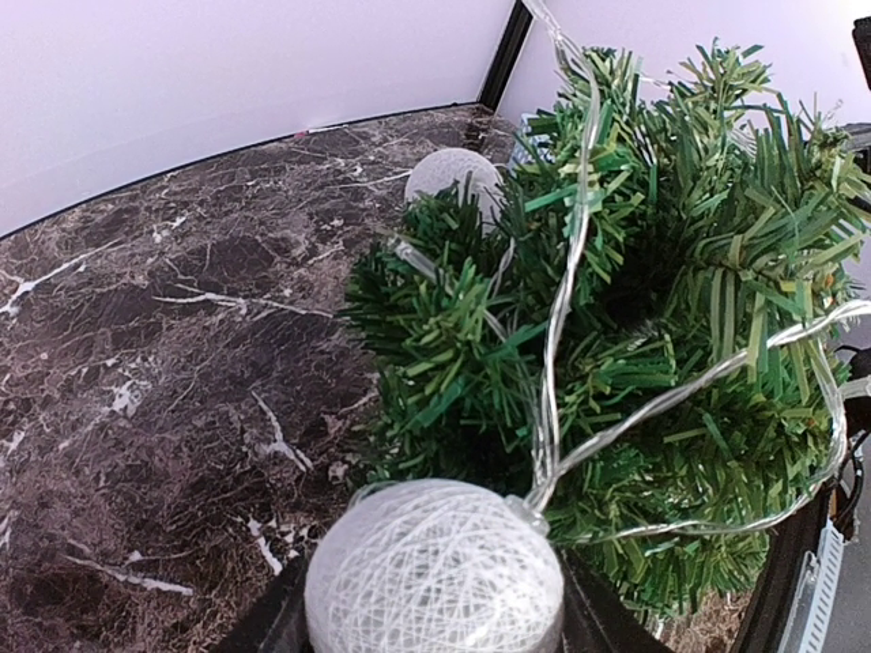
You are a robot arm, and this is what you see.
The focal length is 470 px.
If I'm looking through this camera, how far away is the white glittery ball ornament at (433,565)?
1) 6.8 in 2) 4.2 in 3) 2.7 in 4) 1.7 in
3
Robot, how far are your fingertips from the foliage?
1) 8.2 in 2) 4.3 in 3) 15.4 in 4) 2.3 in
2
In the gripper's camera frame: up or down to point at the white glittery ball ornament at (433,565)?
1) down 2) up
2
